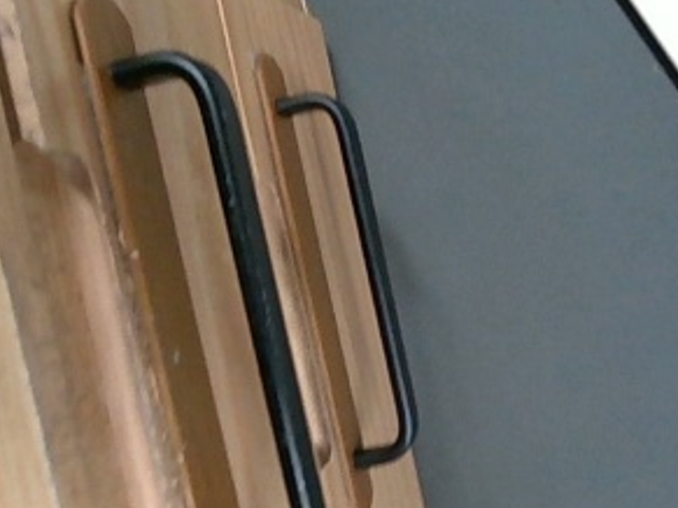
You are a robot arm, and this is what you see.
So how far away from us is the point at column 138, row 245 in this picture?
25.2cm
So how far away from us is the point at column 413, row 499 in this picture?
50.1cm
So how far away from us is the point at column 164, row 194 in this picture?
27.3cm
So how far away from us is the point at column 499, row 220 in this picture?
50.9cm
